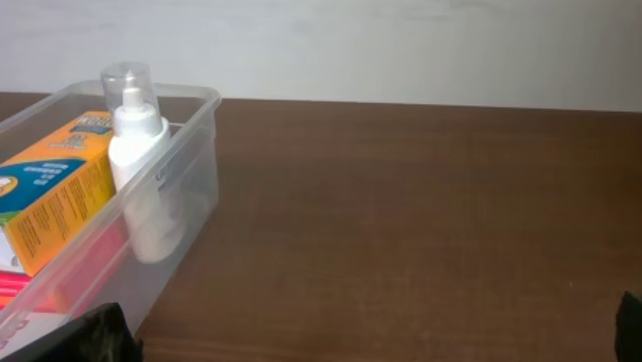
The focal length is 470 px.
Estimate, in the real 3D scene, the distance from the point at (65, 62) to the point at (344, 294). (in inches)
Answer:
20.8 inches
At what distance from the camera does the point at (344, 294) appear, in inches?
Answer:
13.1 inches
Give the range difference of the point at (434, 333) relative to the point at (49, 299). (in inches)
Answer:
3.4 inches
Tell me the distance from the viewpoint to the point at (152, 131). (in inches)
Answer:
12.9 inches
